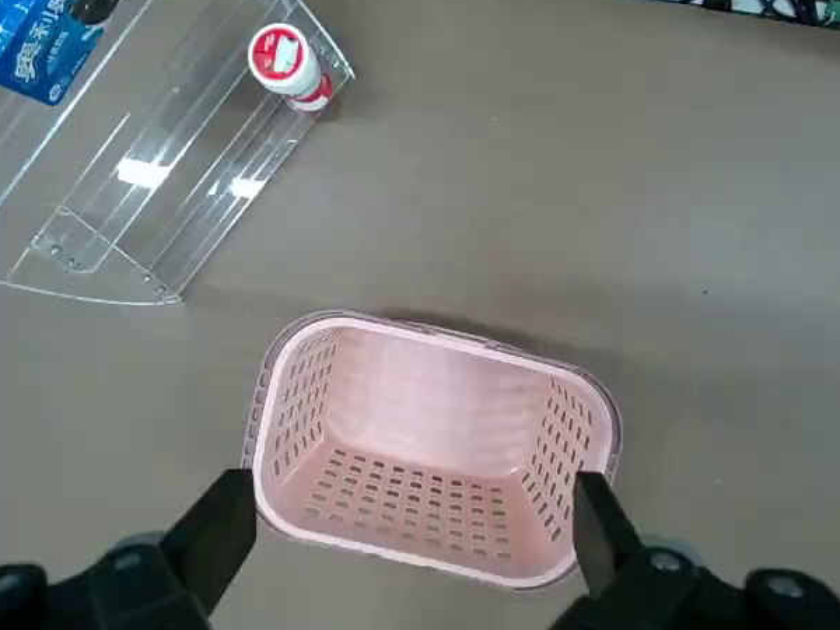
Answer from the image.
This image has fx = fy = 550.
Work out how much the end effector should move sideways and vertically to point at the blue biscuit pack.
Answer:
Left by 240 mm, up by 213 mm
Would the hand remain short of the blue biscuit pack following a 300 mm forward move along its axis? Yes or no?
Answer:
No
